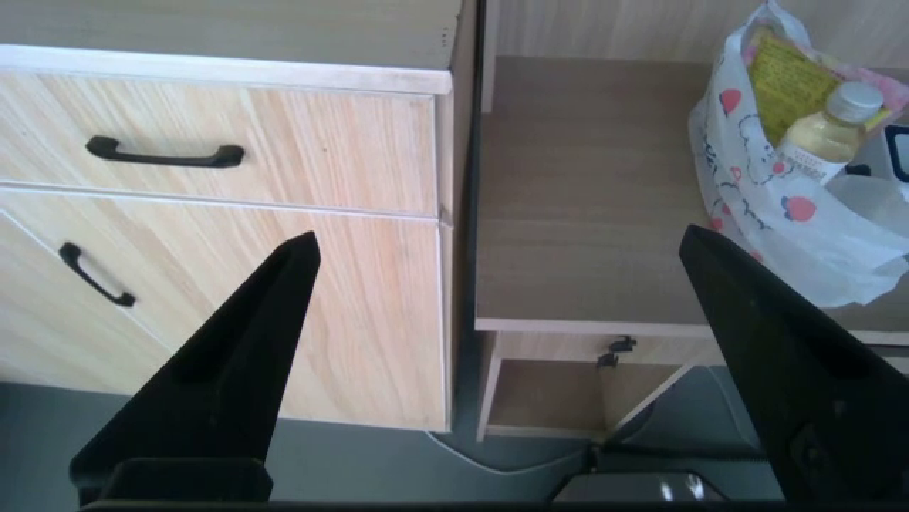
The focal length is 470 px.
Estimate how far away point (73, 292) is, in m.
0.62
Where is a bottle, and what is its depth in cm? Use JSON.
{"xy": [821, 141], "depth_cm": 46.3}
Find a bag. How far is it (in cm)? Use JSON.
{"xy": [828, 249], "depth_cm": 45.5}
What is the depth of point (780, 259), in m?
0.49
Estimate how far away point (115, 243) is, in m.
0.51
